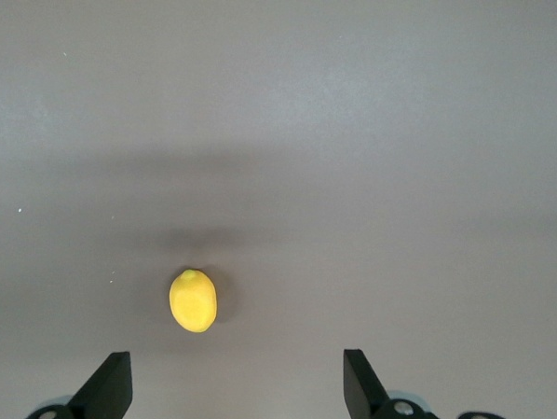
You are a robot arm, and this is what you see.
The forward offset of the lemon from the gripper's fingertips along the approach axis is 312 millimetres.
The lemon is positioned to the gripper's left.
